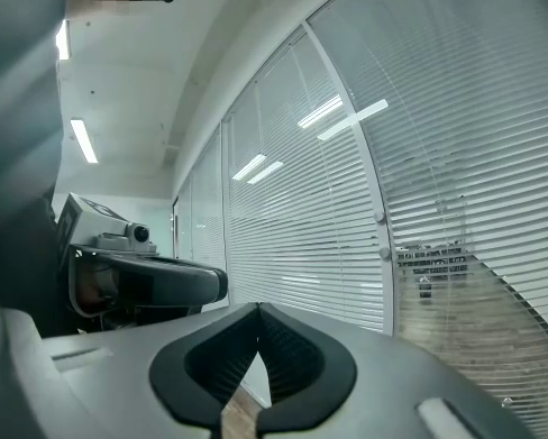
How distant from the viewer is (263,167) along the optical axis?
813 millimetres

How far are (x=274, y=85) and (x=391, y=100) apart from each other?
0.657 meters

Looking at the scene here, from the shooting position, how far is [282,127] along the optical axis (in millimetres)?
731

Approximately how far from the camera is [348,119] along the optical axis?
48.8 cm

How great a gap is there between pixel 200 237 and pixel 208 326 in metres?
1.555

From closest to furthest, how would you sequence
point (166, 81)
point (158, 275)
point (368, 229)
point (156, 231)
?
point (158, 275)
point (368, 229)
point (166, 81)
point (156, 231)

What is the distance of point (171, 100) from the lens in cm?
195.1

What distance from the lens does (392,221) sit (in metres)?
0.389

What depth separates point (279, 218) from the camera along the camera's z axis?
706mm

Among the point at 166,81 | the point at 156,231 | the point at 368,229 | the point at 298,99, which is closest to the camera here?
the point at 368,229

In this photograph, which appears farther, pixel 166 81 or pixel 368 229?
pixel 166 81

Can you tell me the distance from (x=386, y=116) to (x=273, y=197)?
0.512 m

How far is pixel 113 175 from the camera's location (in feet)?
8.897

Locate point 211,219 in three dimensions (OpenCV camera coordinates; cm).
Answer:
(-49.2, -0.2, 128.5)

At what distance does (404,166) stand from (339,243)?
0.277 meters

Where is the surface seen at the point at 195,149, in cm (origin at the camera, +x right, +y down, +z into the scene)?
(-94.4, -86.3, 187.9)

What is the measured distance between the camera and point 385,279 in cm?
37.4

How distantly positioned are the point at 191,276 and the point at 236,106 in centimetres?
139.6

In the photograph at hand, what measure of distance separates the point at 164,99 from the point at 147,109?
0.369m

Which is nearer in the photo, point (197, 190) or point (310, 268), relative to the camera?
point (310, 268)

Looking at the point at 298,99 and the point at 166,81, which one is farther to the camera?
the point at 166,81

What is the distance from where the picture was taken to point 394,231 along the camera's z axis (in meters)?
0.383

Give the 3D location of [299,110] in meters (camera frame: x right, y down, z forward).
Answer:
(0.111, -0.464, 0.656)
